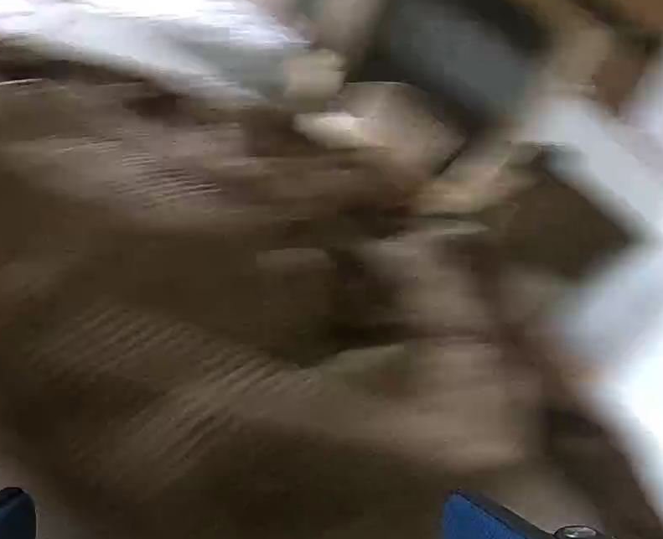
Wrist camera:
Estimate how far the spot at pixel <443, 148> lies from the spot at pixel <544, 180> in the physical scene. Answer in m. Somewhere around 0.226 m.
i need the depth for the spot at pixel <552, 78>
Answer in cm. 111.7 cm.
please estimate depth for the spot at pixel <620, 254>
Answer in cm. It's about 181.2 cm away.
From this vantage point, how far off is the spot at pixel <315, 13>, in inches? About 48.7 in.
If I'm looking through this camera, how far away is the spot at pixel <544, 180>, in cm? 126.2 cm, roughly.
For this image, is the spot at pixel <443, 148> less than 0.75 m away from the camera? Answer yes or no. No
